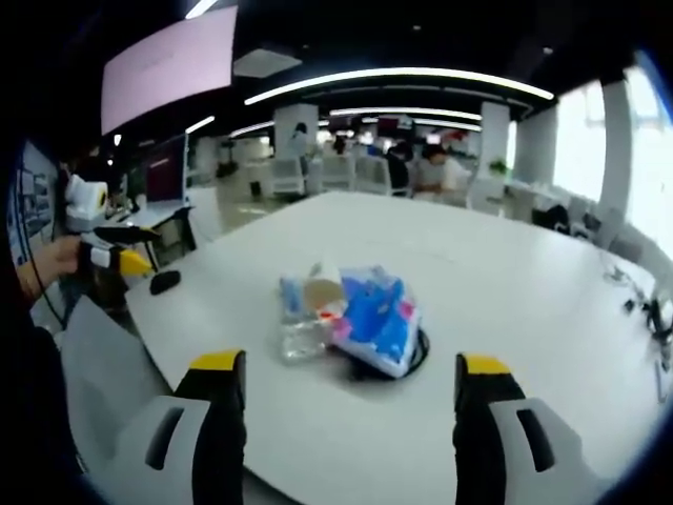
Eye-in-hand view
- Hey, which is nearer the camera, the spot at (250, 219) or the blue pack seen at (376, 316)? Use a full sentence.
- In this photo, of the spot at (250, 219) and the blue pack seen at (376, 316), the one closer to the camera is the blue pack seen at (376, 316).
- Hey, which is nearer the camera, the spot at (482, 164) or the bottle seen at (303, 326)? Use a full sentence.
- In this photo, of the spot at (482, 164) and the bottle seen at (303, 326), the one closer to the camera is the bottle seen at (303, 326).
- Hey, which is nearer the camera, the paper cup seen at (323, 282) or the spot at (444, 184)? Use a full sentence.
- In this photo, of the paper cup seen at (323, 282) and the spot at (444, 184), the one closer to the camera is the paper cup seen at (323, 282).
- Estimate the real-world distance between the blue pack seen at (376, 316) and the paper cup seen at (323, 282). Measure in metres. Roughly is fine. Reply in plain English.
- Straight-line distance, the blue pack seen at (376, 316) to the paper cup seen at (323, 282): 0.10 metres.
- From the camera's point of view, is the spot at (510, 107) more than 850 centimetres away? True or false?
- false
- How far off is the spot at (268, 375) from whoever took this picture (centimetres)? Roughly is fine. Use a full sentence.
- Along the camera's viewing axis, the spot at (268, 375) is 26 centimetres out.
